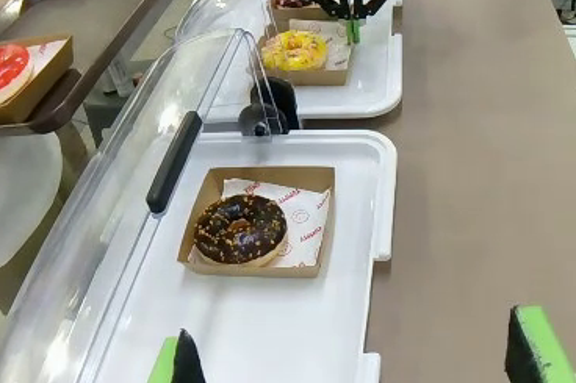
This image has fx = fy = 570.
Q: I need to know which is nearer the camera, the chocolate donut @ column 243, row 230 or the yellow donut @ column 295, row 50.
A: The chocolate donut is closer.
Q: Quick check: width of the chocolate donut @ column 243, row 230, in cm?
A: Around 9.2 cm across.
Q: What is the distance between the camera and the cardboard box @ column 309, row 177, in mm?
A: Maybe 603 mm.
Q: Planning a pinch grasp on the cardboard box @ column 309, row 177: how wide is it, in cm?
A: I'd put it at 14.9 cm.
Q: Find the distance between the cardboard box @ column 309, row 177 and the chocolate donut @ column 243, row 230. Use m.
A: approx 0.097 m
